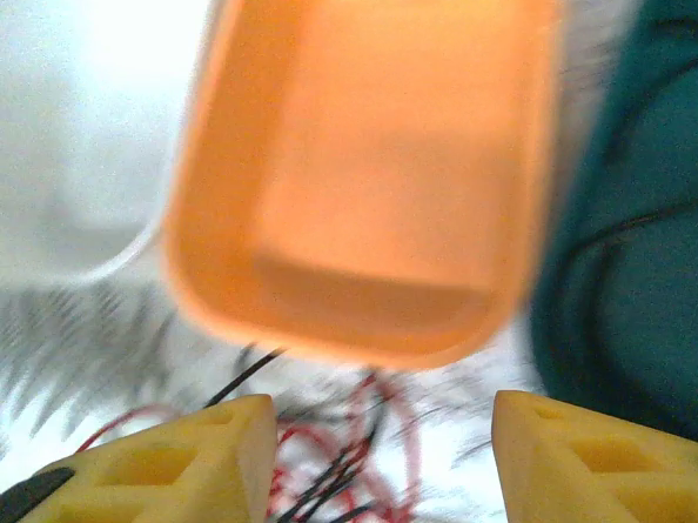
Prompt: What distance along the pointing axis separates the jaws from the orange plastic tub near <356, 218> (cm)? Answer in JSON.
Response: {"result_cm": 17.0}

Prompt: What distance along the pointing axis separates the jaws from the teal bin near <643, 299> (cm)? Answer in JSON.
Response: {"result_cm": 11.6}

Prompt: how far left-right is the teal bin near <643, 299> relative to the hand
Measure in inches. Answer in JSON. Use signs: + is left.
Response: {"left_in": -5.0}

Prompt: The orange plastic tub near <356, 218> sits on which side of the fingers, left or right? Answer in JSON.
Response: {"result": "left"}

